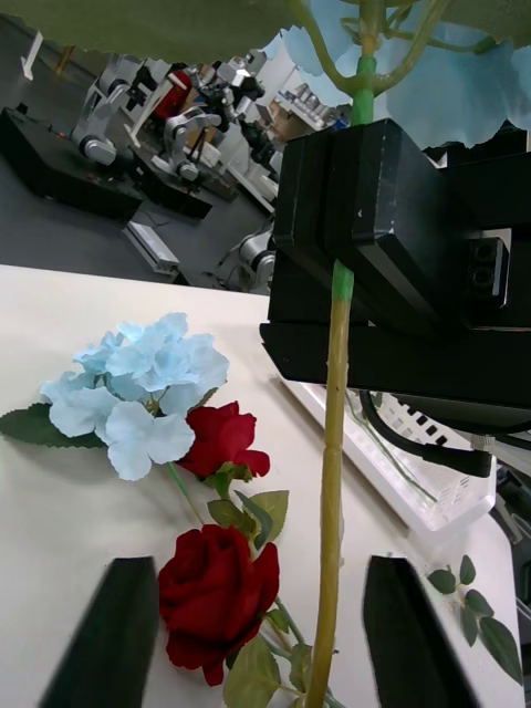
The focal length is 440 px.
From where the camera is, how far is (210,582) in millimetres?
268

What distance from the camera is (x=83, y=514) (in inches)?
12.46

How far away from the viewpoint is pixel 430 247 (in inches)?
3.45

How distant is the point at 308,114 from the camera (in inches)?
229.81

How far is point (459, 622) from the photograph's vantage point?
0.533 metres

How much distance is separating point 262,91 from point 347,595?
12.993 feet

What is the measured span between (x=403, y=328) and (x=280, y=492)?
34.7 cm

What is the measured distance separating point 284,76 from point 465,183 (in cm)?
675.0

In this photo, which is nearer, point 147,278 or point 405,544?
point 405,544

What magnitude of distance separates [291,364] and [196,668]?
232 mm

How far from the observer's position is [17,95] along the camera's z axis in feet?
10.140

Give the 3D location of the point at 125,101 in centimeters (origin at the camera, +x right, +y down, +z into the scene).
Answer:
(-76.5, -141.0, 239.0)

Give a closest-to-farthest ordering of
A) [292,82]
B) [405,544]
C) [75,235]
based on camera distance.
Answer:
[405,544] < [75,235] < [292,82]

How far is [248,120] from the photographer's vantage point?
1959mm

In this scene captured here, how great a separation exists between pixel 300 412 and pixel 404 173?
616 mm

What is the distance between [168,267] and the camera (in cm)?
266.1

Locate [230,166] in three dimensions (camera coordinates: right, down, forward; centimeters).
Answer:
(-47.0, -272.0, 625.3)

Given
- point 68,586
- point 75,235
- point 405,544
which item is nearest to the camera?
point 68,586

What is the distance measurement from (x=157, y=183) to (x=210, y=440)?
350.5 cm

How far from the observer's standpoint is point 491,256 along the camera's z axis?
4.15 inches

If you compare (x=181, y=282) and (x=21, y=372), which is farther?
(x=181, y=282)

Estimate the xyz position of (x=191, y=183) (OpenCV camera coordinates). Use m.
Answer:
(-0.662, -1.594, 4.019)

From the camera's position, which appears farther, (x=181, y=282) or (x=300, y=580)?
(x=181, y=282)
